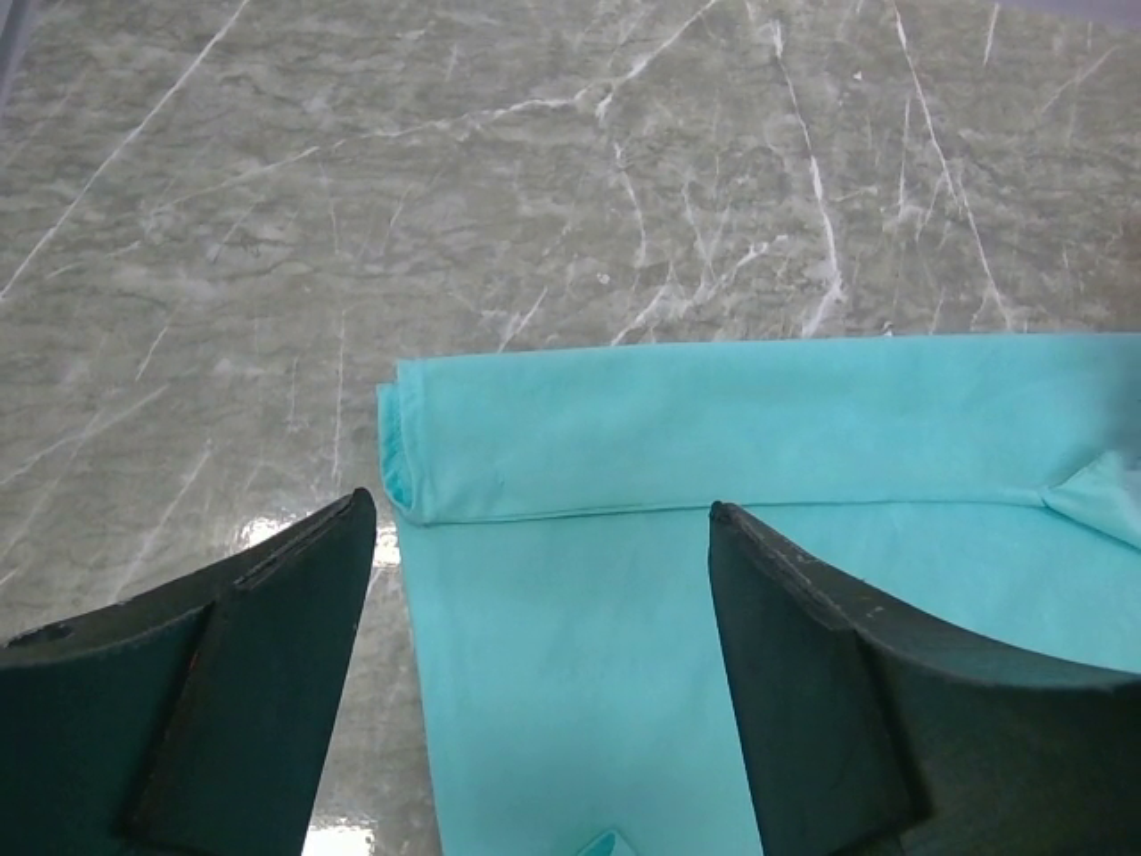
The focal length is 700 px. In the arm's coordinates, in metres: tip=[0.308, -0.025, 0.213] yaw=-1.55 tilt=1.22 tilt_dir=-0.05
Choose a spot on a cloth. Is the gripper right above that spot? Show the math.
Cloth: at (945, 468)
Where the gripper would land: (480, 600)
Gap right in the image ≈ 0.259 m
Gap up in the image ≈ 0.081 m
Image right, in the arm's axes = (cos(yaw), sin(yaw)) = (cos(-1.55), sin(-1.55)) = (0.021, -1.000)
Image up, in the arm's axes = (-sin(yaw), cos(yaw)) = (1.000, 0.021)
Move = gap right × image right + gap up × image up = 0.259 × (0.021, -1.000) + 0.081 × (1.000, 0.021) = (0.086, -0.257) m
New position = tip + move = (0.308, -0.025) + (0.086, -0.257) = (0.394, -0.282) m
Distance to move = √(0.086² + (-0.257)²) = 0.271 m
Lined up (within 0.02 m)? 0.271 ≥ 0.02, so no
